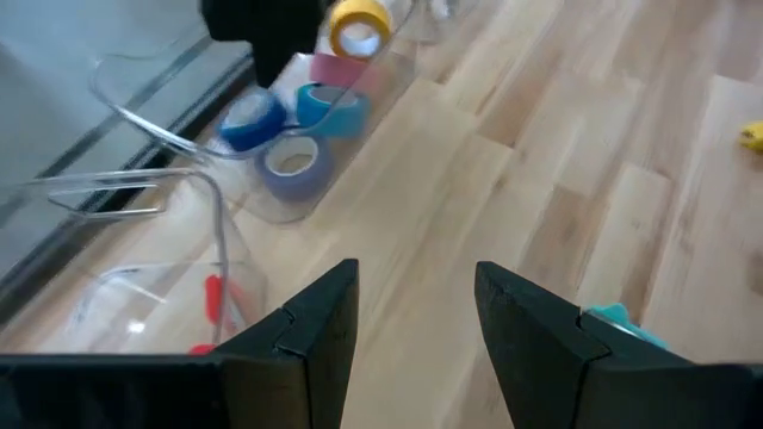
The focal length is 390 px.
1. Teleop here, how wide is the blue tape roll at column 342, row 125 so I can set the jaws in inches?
2.5 inches.
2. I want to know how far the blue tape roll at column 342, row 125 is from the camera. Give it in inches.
12.9 inches.
